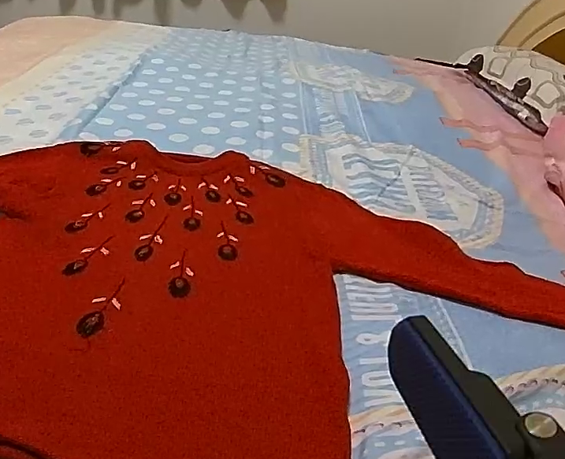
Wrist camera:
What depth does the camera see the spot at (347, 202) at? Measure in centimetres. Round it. 62
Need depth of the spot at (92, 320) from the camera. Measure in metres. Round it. 0.35
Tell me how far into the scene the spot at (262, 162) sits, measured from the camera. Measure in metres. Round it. 0.65
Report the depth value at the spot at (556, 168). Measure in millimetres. 765
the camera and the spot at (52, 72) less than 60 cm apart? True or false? False
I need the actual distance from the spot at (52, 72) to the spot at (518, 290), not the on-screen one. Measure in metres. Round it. 0.94
